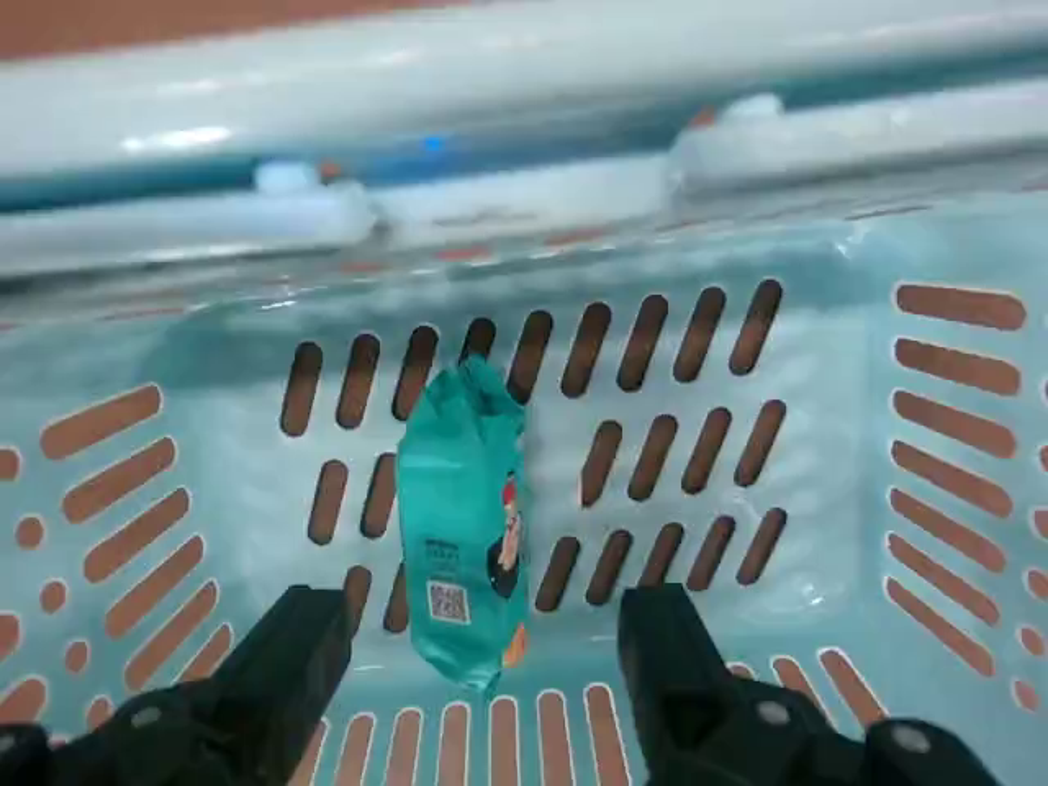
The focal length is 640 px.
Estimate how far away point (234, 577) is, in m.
0.248
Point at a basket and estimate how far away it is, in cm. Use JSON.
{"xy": [917, 492], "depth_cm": 22.5}
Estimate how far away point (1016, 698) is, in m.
0.192
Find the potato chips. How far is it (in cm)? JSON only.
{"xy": [460, 541], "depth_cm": 21.0}
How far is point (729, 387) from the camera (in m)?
0.244
